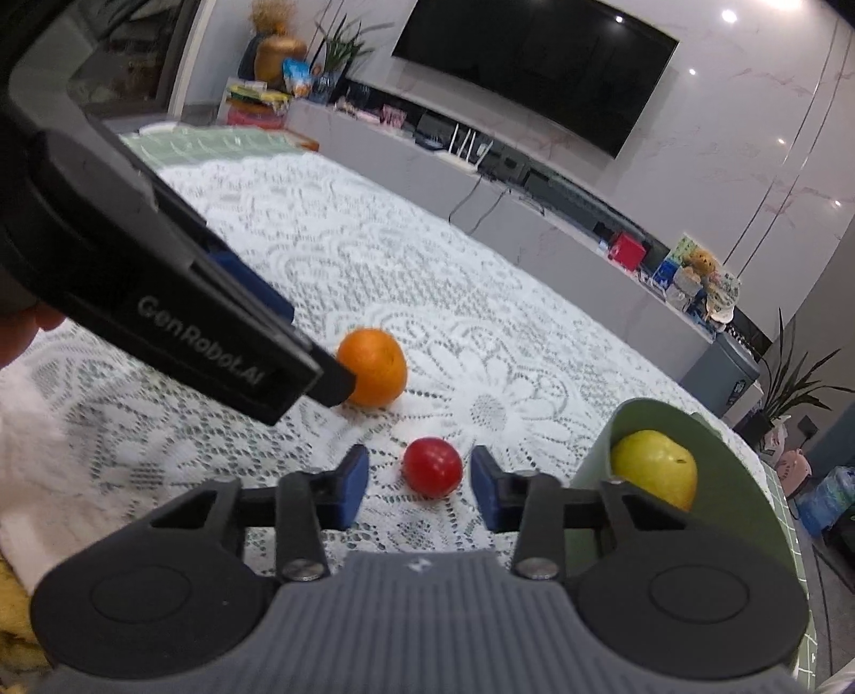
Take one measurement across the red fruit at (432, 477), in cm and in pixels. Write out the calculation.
Real size ≈ 3.3 cm
Edge pixels: (432, 437), (432, 500)
Apparent size = 500 - 437 = 63 px
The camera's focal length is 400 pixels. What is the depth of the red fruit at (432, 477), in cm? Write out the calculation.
Depth = focal length × real size / apparent size = 400 × 3.3 / 63 = 21.0 cm
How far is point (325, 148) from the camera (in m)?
1.825
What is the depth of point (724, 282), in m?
1.435
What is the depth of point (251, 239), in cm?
32.3
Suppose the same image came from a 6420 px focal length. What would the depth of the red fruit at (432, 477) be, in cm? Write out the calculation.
Depth = focal length × real size / apparent size = 6420 × 3.3 / 63 = 336.3 cm
